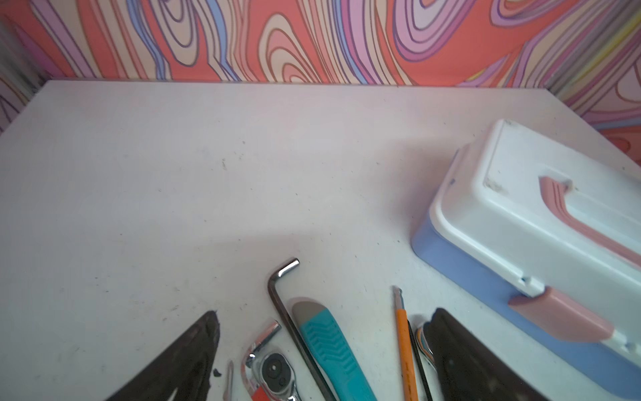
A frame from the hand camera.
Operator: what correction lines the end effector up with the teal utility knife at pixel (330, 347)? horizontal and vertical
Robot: right by 0.9 cm / down by 12.6 cm
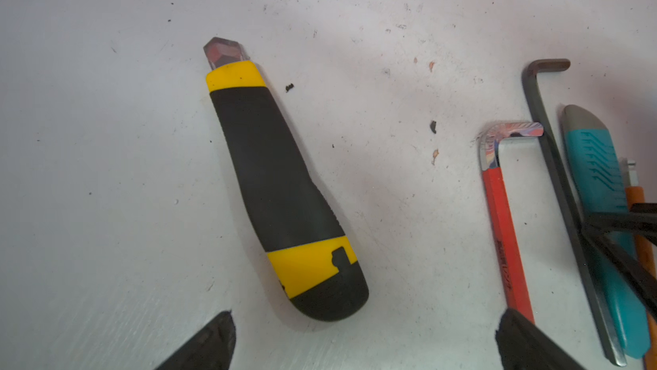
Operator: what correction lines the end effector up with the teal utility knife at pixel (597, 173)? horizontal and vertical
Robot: right by 16.5 cm / up by 0.7 cm
